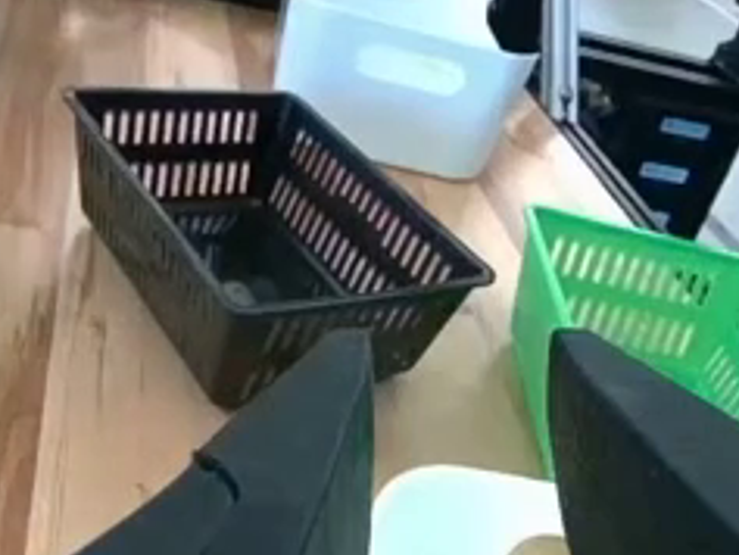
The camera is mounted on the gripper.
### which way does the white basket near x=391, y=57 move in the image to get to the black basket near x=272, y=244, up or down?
down

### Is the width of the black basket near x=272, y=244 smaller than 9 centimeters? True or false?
false

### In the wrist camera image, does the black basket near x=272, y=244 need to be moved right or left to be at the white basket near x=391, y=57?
right

